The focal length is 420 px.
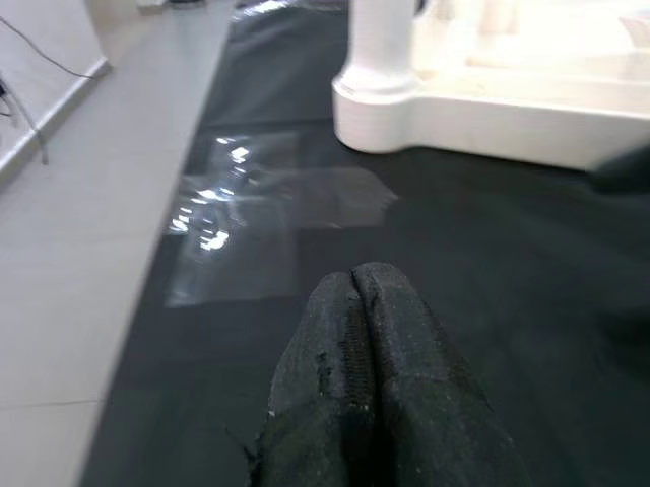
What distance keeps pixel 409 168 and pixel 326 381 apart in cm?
26.5

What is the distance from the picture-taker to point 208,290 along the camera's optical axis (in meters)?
0.225

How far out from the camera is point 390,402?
60 mm

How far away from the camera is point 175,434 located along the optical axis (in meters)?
0.171

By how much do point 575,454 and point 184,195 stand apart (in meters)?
0.262

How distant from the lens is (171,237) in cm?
25.9

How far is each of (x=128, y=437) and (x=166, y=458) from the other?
0.020m

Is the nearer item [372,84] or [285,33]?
[372,84]

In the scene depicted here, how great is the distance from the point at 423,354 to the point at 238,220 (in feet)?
0.721

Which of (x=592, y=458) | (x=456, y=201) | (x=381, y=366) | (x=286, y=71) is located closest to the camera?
(x=381, y=366)

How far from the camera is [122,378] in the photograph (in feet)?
0.618

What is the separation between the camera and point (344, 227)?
262mm

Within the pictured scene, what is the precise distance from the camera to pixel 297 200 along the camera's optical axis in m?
0.283

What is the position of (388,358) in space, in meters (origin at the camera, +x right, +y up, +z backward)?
(0.009, -0.018, -0.065)

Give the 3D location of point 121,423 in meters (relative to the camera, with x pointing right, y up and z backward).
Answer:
(-0.088, -0.077, -0.175)

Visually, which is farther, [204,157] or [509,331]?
[204,157]

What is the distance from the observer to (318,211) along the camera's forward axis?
0.274 m

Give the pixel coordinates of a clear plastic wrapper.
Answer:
(263, 219)
